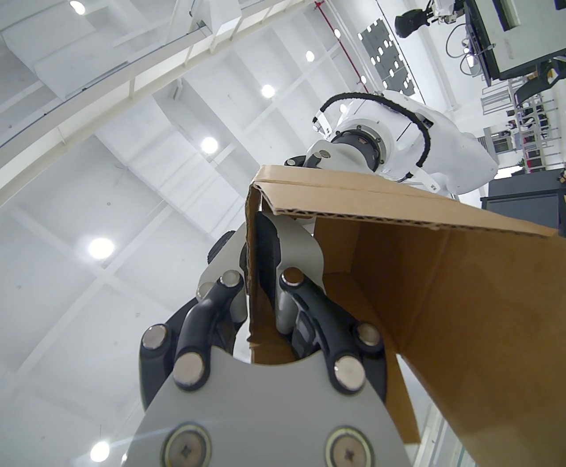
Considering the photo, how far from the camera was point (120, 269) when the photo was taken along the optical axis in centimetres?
284.2

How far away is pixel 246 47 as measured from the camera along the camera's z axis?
4.538 metres

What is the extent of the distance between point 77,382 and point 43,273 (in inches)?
59.65

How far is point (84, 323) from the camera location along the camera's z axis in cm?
260.2

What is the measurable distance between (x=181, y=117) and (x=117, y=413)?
4.748 m

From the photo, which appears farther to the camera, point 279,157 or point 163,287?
point 279,157

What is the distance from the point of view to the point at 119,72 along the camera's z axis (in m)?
2.471

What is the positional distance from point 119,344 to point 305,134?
5503 mm

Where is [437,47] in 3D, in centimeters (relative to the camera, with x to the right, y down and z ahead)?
(429.0, -468.7, 514.4)

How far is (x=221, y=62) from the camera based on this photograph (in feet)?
13.473

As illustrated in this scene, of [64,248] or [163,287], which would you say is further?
[163,287]

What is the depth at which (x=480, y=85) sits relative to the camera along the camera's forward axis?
4.986 metres

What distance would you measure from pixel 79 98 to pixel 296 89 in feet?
15.052

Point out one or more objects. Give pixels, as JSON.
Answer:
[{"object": "carton", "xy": [464, 310]}]

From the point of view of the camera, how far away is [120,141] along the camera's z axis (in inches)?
107.95

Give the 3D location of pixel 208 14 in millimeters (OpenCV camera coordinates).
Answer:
(-1042, -3247, 3085)

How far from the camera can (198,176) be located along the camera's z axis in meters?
3.284

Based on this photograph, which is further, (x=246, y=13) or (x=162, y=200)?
(x=246, y=13)
